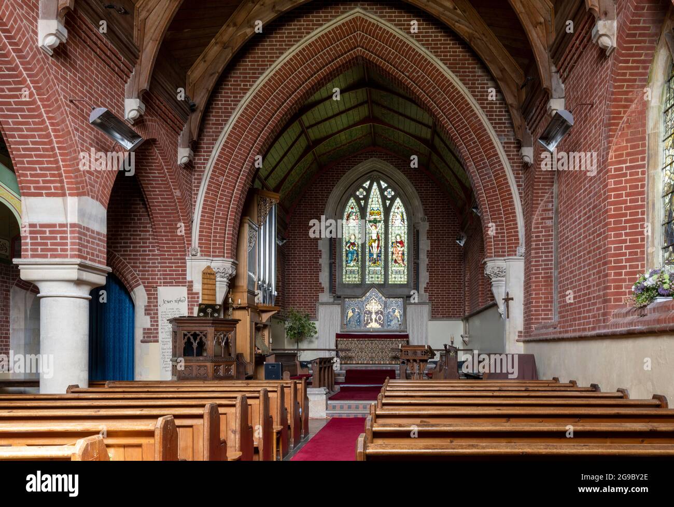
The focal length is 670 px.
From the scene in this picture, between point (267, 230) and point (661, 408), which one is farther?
point (267, 230)

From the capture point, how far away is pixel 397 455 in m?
2.63

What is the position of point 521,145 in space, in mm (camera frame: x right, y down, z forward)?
(3050, -1780, 10992)

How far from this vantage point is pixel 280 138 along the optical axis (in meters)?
15.4

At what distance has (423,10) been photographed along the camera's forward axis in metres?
11.3

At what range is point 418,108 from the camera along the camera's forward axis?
15164 mm

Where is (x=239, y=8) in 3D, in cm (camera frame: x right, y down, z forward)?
(-159, -400, 1085)

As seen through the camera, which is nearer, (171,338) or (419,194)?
(171,338)

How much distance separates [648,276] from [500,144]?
237 inches

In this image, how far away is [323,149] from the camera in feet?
60.8

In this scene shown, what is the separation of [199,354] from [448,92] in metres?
6.14

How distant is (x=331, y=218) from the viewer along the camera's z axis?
64.9ft

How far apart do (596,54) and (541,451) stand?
228 inches

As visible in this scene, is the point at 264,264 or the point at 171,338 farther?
the point at 264,264

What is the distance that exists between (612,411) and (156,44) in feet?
24.3

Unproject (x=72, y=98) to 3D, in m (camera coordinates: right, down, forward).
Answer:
(-2.85, -1.66, 7.18)

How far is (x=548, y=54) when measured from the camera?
29.4 ft

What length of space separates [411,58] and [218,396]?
25.7 ft

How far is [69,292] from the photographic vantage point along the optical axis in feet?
23.6

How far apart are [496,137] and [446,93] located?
1.14 meters

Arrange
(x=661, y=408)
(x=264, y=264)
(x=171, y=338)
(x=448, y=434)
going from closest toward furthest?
(x=448, y=434)
(x=661, y=408)
(x=171, y=338)
(x=264, y=264)

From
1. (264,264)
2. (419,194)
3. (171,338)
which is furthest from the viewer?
(419,194)

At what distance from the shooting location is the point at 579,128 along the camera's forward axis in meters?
7.95
